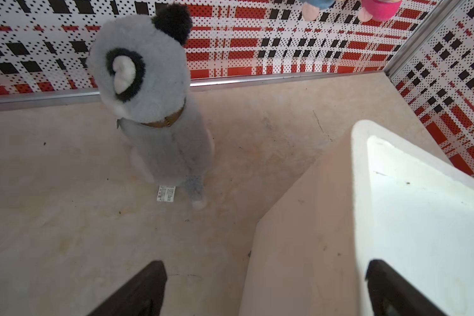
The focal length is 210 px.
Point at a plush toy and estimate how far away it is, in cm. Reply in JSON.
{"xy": [136, 61], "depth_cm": 20.3}
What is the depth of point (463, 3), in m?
0.586
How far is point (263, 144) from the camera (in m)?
0.468
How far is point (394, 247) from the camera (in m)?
0.152
